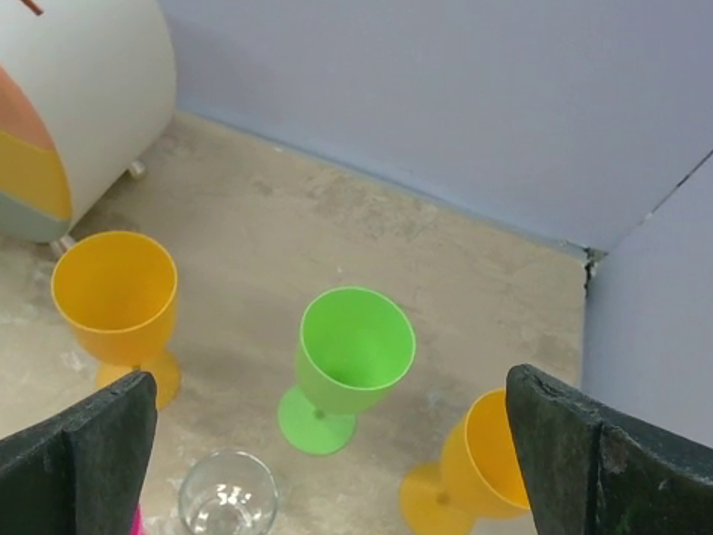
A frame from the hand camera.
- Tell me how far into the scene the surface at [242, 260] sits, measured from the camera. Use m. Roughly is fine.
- 0.64 meters
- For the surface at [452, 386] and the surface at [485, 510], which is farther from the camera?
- The surface at [452, 386]
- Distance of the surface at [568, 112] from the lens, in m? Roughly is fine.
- 0.65 meters
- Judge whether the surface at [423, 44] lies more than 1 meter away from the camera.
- No
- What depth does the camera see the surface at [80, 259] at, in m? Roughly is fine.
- 0.41 meters
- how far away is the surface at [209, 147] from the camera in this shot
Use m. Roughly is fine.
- 0.72 meters
